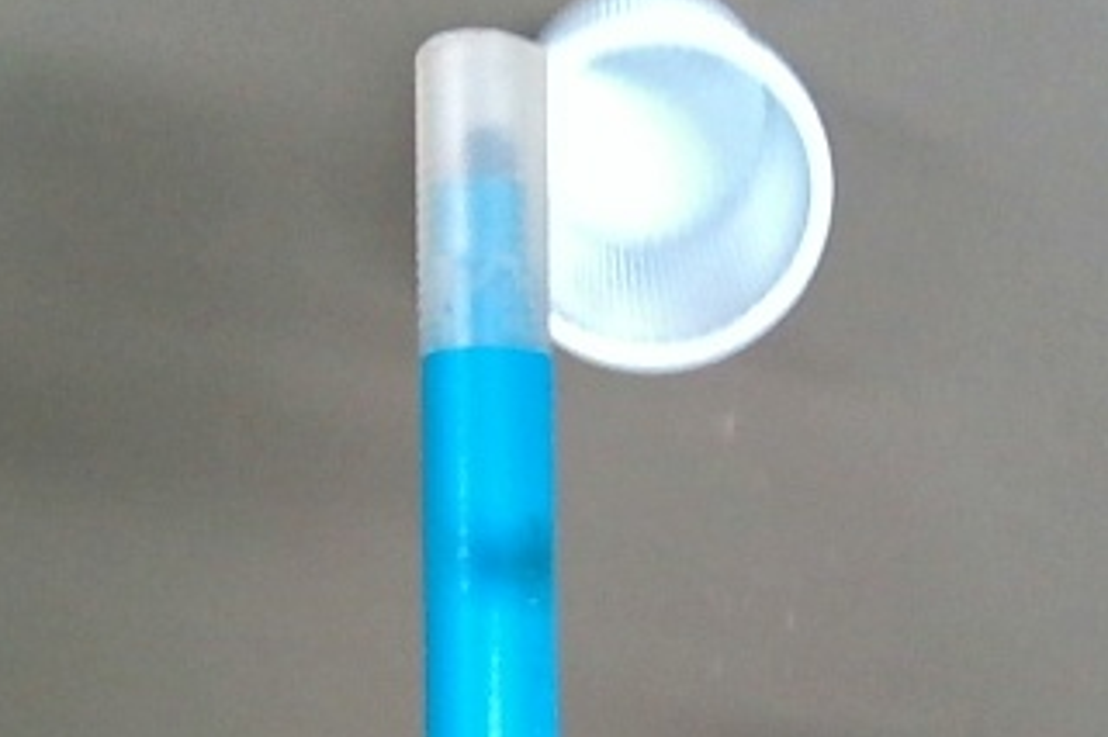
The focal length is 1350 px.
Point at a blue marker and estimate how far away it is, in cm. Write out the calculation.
Position in the image: (483, 81)
Endpoints: (427, 616), (551, 614)
Apparent size = sqrt((551 - 427)**2 + (616 - 614)**2) = 124 px
Physical size ~ 1.4 cm
Depth = focal length * physical size / apparent size = 1350 * 1.4 / 124 = 15.2 cm
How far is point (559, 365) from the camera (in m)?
0.468
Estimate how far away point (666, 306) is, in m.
0.390
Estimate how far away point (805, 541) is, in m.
0.497
